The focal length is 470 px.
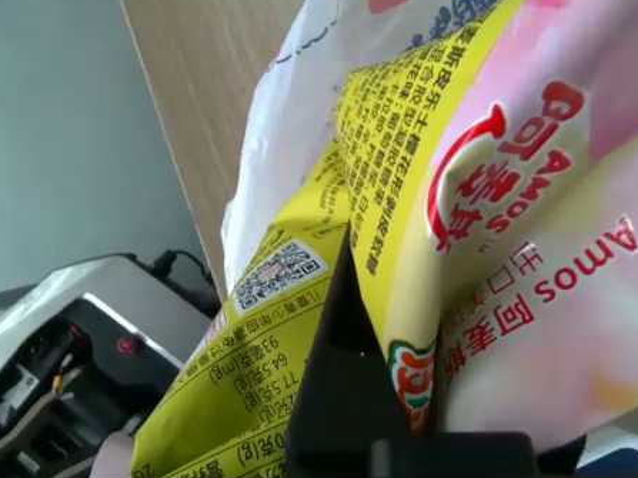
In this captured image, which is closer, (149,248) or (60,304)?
(60,304)

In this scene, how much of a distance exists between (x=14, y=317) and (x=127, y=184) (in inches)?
14.70

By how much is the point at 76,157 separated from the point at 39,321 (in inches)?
17.86

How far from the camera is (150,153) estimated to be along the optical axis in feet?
3.65

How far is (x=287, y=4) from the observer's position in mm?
361

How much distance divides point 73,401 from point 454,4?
0.90m

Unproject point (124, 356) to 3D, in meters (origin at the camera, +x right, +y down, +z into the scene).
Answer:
(-0.342, 0.208, 0.852)

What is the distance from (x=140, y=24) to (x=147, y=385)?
0.67 metres

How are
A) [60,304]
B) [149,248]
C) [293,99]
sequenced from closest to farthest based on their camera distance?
[293,99]
[60,304]
[149,248]

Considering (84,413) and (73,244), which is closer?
(84,413)

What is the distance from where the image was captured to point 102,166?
1.12 m

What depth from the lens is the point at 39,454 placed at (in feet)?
2.68

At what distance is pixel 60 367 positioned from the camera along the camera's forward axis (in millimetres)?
881

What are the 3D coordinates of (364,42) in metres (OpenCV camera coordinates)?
(0.025, -0.108, 0.252)

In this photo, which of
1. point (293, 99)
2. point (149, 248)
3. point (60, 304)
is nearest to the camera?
point (293, 99)

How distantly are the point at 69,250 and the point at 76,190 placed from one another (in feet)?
0.46

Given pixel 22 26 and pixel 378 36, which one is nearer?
pixel 378 36

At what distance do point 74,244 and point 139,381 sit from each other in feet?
1.36

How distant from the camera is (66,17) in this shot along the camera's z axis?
1.23m

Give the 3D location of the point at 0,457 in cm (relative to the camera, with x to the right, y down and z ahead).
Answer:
(-51.8, 35.7, 80.0)

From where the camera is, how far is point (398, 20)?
0.830 ft

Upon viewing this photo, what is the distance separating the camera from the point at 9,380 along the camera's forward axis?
34.79 inches

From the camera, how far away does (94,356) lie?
85.8cm
